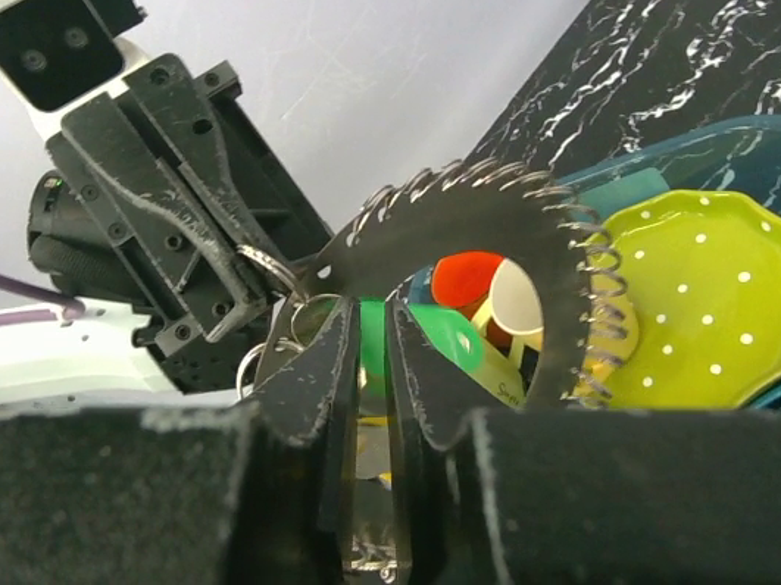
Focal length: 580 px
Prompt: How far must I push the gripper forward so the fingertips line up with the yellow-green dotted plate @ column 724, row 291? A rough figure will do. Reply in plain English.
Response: Counting only the direction the gripper points, the yellow-green dotted plate @ column 724, row 291 is ahead of the jaw tips by 15 centimetres.

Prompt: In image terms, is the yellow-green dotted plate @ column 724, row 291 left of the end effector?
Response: nope

